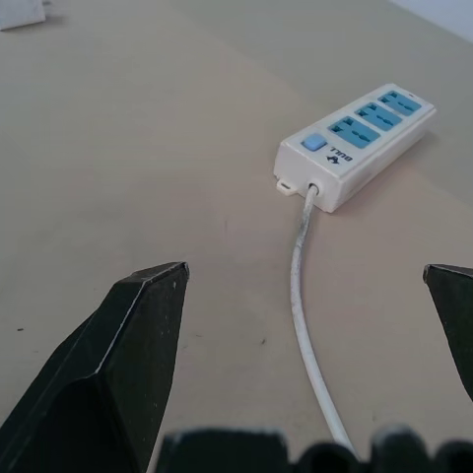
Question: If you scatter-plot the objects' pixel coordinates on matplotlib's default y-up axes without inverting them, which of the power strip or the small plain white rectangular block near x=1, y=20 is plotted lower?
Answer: the small plain white rectangular block

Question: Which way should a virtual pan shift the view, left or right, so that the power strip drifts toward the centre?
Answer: right

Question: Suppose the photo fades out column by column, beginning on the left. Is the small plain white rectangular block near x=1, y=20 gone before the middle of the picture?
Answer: yes

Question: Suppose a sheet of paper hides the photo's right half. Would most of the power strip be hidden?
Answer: yes

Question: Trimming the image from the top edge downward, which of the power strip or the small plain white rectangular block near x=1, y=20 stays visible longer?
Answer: the power strip

